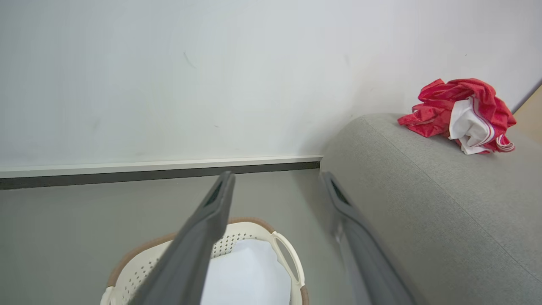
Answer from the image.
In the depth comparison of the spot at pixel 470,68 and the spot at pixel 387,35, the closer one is the spot at pixel 387,35.
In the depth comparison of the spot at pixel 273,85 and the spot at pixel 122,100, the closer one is the spot at pixel 122,100.
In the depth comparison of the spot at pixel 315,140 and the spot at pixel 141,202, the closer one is the spot at pixel 141,202.
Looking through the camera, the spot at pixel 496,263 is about 0.318 m away.
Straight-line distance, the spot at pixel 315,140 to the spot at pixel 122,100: 0.599 m.
